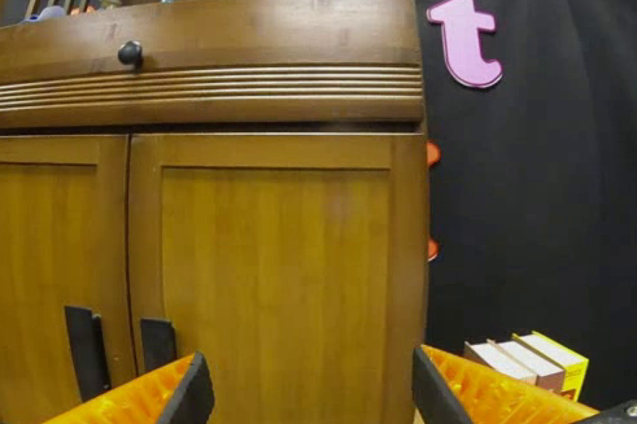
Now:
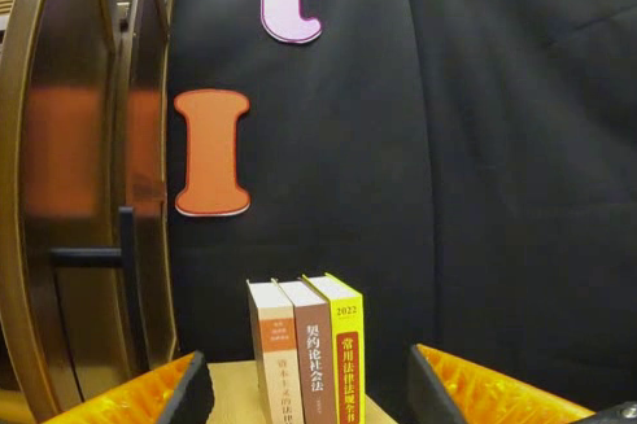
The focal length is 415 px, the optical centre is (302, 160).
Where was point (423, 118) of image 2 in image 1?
[596, 164]
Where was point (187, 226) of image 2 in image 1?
hidden
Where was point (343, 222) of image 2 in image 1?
[523, 270]
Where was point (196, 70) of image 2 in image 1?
hidden
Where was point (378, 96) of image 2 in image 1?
[558, 143]
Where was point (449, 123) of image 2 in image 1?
[621, 171]
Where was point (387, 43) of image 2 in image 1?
[563, 86]
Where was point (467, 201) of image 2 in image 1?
[634, 250]
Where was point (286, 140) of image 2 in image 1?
[475, 190]
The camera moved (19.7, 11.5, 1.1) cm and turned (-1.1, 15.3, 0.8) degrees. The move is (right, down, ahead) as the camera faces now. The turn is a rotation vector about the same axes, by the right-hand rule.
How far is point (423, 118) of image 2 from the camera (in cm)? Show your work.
Match in image 1: (596, 164)
Lens distortion: too large to triangulate
Estimated depth ~ 110.3 cm
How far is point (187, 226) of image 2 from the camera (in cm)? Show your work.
Match in image 1: hidden, so can't triangulate
Estimated depth ~ 93.8 cm
